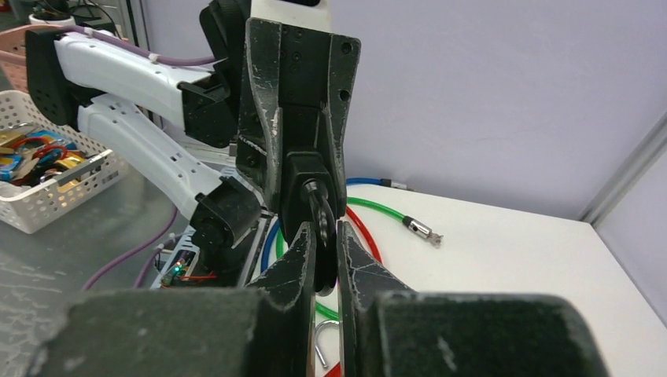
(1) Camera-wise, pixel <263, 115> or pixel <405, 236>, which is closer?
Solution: pixel <263, 115>
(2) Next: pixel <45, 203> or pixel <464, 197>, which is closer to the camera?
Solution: pixel <45, 203>
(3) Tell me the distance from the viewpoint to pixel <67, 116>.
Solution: roughly 16.5 inches
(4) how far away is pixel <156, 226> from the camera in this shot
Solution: roughly 22.8 inches
